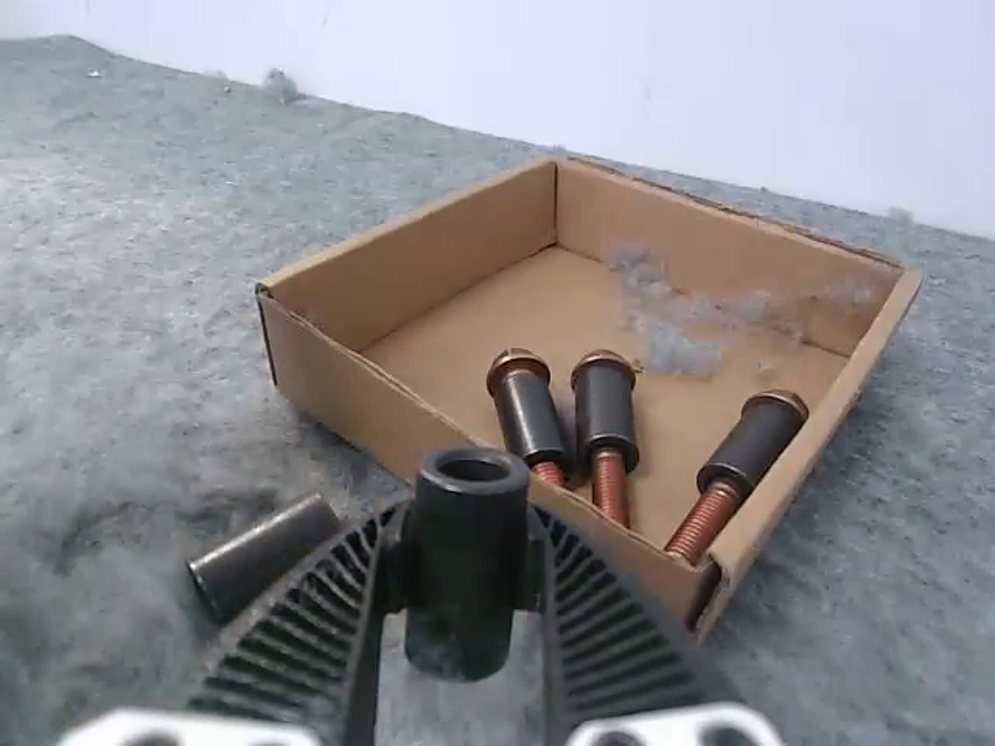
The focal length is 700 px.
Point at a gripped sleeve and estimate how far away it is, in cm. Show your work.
Position in the image: (464, 591)
Opposite edges: (400, 565), (528, 563)
Size in pixels = √((528 - 400)² + (565 - 563)²) = 128 px
True size ≈ 2.0 cm
Distance from the camera = focal length · true size / size in pixels = 700 · 2.0 / 128 = 10.9 cm
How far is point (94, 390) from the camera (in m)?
0.23
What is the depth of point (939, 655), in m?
0.17
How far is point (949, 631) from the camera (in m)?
0.17
